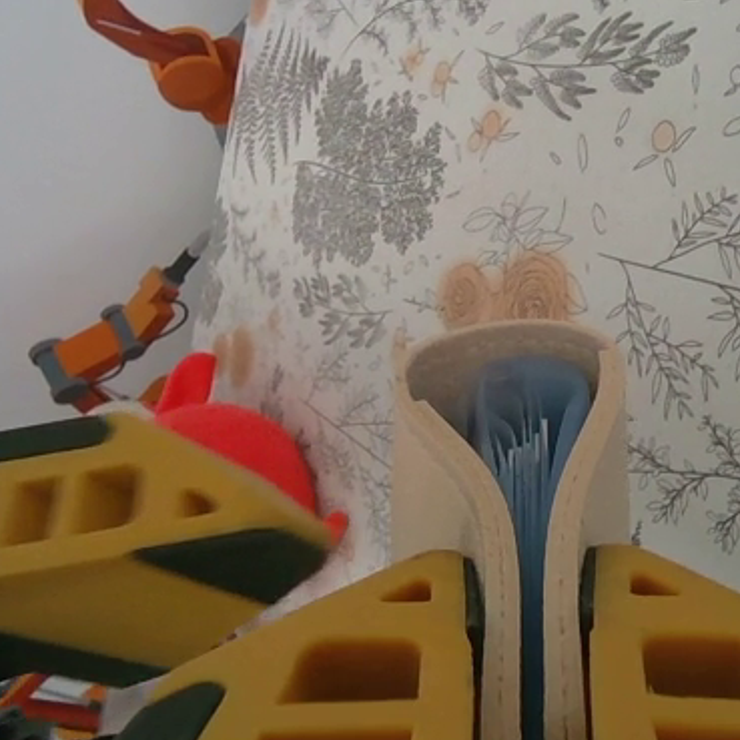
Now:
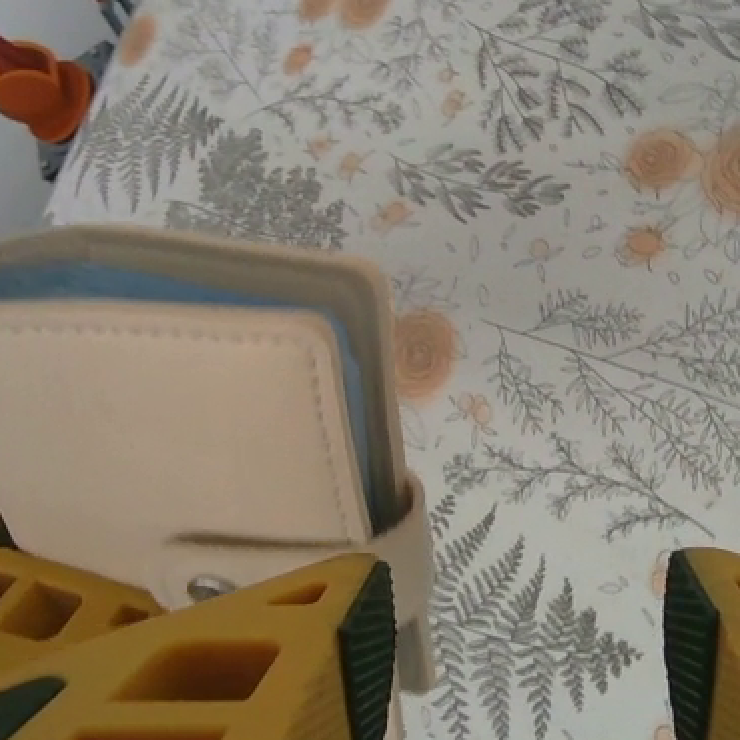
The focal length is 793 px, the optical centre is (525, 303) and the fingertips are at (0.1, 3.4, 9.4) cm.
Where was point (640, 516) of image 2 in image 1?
out of view
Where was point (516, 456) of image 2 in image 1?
[659, 452]
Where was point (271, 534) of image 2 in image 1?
out of view
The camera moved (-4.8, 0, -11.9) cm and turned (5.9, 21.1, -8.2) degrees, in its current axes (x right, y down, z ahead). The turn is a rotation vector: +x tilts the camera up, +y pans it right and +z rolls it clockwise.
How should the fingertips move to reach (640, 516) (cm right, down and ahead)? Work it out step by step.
In image 1: out of view, so can't triangulate
Depth by eye: about 30.5 cm
Right of the camera = (x - centre x) * depth / focal length = (640 - 525) * 30.5 / 793 = 4.4 cm
Down from the camera = (y - centre y) * depth / focal length = (516 - 303) * 30.5 / 793 = 8.2 cm
Offset = (right, down, depth) - fingertips = (4.4, 8.2, 30.5) - (0.1, 3.4, 9.4) = (4.3, 4.8, 21.1) cm
If I closed now, would that point be between the fingertips? no
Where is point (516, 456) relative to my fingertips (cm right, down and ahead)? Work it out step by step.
In image 1: (659, 452)
Lens distortion: small
Corrected for the turn = (659, 452) rotated by (-5.9, -21.1, 8.2) degrees = (334, 538)
Disparity in x = 334 - 516 = -182 px
Pixels from centre = 334 - 525 = -191 px
Depth = (focal length * move right - pixels from centre * move ahead) / disparity = (793 * (-4.8) - (-191) * (-11.9)) / (-182) = (-3806.4 - 2272.9) / (-182) = -6079.3 / (-182) = 33.4 cm
Right of the camera = (x - centre x) * depth / focal length = (516 - 525) * 33.4 / 793 = -0.4 cm
Down from the camera = (y - centre y) * depth / focal length = (456 - 303) * 33.4 / 793 = 6.4 cm
Offset = (right, down, depth) - fingertips = (-0.4, 6.4, 33.4) - (0.1, 3.4, 9.4) = (-0.5, 3.0, 24.0) cm
If I closed now, would that point be between the fingertips? no
